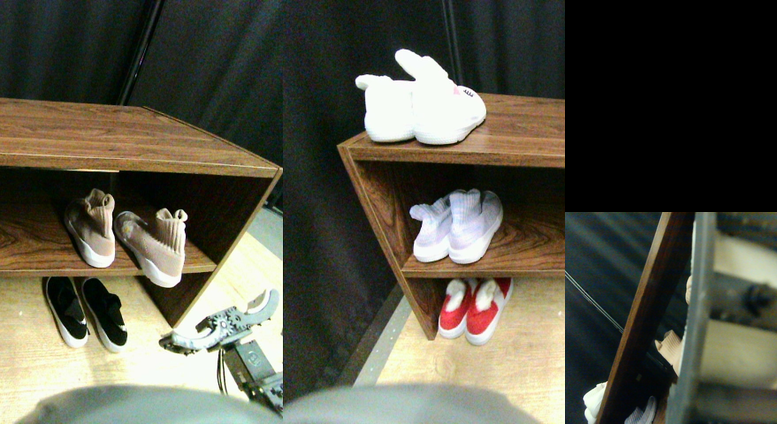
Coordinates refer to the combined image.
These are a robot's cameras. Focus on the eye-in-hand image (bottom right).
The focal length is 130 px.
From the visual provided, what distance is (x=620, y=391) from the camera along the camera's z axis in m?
0.306

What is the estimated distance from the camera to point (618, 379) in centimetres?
27.6

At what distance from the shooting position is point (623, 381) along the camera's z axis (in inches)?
11.57

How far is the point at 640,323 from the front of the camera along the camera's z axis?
0.755ft

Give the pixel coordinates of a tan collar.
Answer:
[671, 347]

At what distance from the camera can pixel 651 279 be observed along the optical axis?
19.7 centimetres
